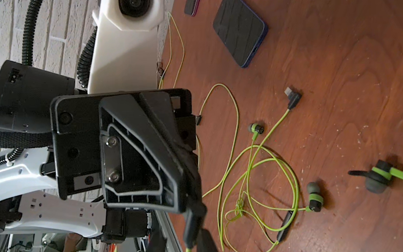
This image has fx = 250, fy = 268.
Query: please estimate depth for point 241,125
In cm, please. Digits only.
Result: 37.5
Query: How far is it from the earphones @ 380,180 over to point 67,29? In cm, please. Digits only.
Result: 78.1
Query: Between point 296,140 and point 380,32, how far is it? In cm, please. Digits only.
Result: 12.0
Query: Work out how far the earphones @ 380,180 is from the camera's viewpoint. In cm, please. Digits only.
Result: 19.9
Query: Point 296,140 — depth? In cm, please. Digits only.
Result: 28.4
